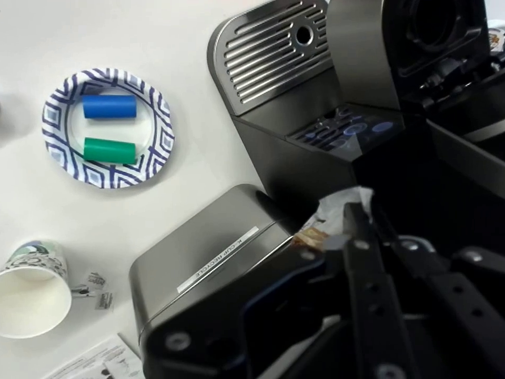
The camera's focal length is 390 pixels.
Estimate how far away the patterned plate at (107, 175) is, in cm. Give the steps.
Actual size ≈ 14.9 cm
Opposite edges: (96, 68), (117, 187)
Size in pixels = √((117 − 96)² + (187 − 68)²) = 121 px
Depth = focal length × actual size / size in pixels = 390 × 14.9 / 121 = 48.0 cm
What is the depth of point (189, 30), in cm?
52.4
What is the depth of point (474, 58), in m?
0.363
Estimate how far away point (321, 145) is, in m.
0.353
